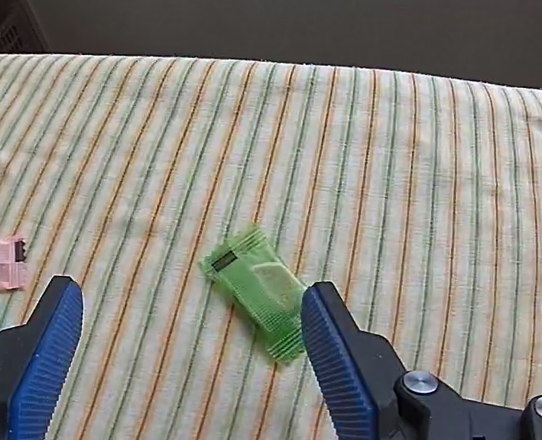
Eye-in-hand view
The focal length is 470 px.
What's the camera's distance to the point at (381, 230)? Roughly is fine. Approximately 17 cm.
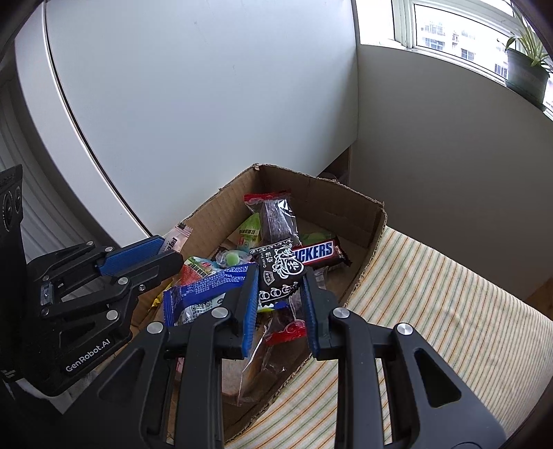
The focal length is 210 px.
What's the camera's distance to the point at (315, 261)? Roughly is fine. Approximately 19 cm.
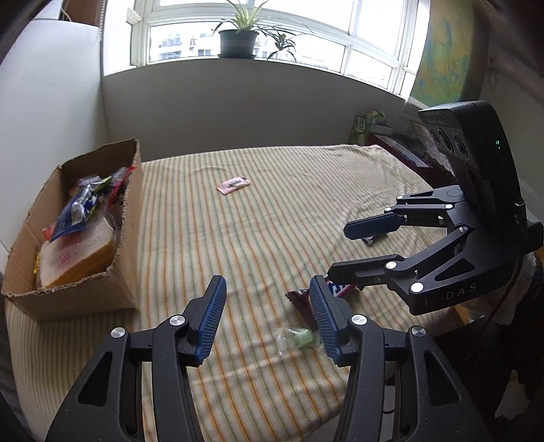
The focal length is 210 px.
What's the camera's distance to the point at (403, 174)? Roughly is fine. Approximately 41 cm.
